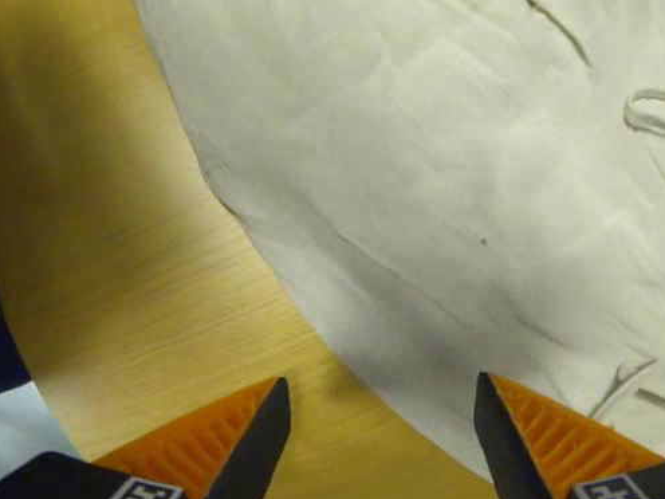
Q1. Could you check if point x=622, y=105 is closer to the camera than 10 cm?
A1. No.

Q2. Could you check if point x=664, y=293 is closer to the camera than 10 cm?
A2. No.

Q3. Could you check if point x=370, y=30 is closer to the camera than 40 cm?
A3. Yes.

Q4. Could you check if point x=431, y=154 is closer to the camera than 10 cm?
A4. No.

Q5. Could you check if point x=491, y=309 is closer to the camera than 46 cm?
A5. Yes.

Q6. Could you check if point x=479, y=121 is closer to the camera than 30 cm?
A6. Yes.

